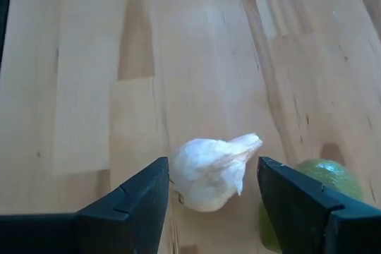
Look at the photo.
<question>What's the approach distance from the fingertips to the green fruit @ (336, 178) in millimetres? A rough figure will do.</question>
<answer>6mm</answer>
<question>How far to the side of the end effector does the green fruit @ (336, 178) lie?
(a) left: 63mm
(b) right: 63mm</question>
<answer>b</answer>
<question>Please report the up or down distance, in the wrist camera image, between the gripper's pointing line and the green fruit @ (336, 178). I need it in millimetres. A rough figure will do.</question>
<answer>Down: 11mm</answer>
